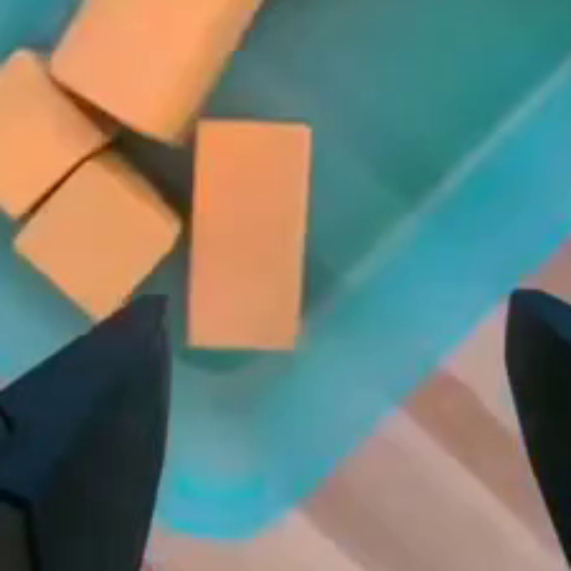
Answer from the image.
Measured side to side, is the orange bar block at (97, 234) larger than 5 centimetres? -> No
Depth of the orange bar block at (97, 234) from the viewer? Say it as you would aloud. -> Twenty centimetres
Say the depth of the plain wood block at (19, 133). Say it as you would aloud. -> Twenty centimetres
